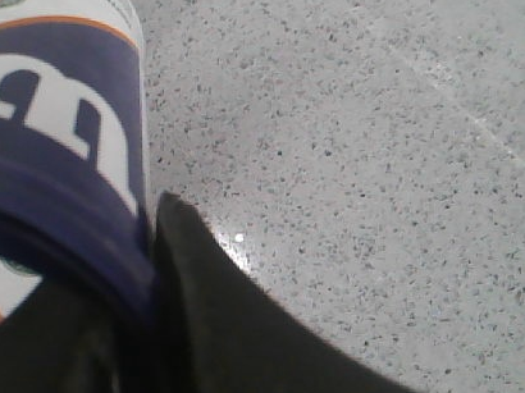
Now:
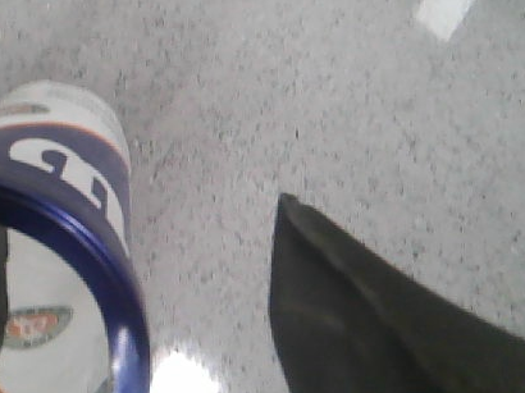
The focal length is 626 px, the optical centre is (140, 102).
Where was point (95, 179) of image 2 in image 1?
moved
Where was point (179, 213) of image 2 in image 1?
out of view
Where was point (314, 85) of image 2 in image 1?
out of view
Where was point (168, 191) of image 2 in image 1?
out of view
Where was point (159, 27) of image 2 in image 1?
out of view
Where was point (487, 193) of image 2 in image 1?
out of view
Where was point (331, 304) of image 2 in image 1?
on the gripper
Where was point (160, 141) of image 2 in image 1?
out of view
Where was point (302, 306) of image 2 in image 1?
on the gripper
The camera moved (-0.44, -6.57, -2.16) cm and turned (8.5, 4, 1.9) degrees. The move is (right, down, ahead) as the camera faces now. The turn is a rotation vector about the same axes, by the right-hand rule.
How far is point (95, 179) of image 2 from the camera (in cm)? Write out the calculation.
Same point in image 1: it moved, so can't triangulate
Depth ≈ 15.5 cm
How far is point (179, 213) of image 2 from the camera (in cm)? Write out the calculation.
Same point in image 1: out of view, so can't triangulate
Depth ≈ 33.5 cm
